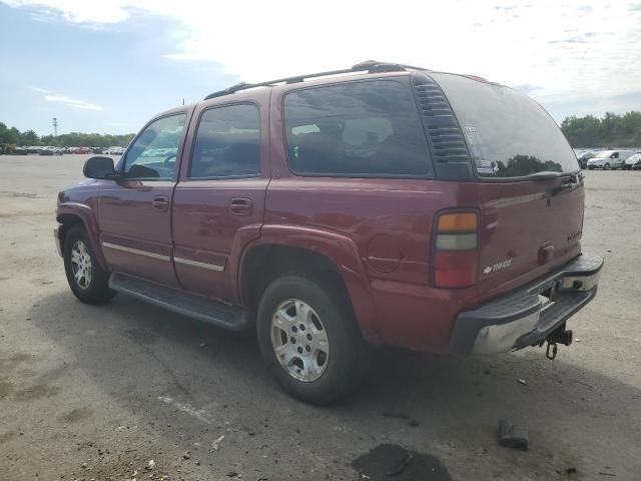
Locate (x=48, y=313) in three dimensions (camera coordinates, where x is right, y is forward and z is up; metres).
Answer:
(-2.69, 5.14, -0.72)

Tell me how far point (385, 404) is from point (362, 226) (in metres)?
1.23

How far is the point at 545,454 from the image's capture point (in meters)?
2.76

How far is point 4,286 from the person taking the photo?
6129 millimetres

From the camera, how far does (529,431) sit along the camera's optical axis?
2996 mm

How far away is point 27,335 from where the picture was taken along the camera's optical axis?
4523 millimetres

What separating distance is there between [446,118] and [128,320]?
3.61m

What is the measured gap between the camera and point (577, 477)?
8.43ft

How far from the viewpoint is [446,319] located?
2619 mm

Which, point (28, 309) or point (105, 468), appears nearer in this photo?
point (105, 468)

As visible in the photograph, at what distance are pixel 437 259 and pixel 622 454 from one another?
1474 mm

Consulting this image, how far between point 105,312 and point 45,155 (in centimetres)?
8301

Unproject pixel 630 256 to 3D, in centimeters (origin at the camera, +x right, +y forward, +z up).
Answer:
(440, 739, -22)

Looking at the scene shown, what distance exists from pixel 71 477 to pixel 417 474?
1.71 metres

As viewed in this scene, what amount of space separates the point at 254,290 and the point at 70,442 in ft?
4.68

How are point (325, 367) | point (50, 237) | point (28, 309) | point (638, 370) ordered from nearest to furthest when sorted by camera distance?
point (325, 367)
point (638, 370)
point (28, 309)
point (50, 237)

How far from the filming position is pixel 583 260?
12.3 feet

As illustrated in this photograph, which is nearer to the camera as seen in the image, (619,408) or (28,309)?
(619,408)

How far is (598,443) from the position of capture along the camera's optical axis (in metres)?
2.87

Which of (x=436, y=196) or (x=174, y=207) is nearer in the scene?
(x=436, y=196)

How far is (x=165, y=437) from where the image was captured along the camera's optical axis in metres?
2.92

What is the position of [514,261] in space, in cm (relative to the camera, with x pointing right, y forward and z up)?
(108, 289, -11)

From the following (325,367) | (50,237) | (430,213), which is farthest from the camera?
(50,237)
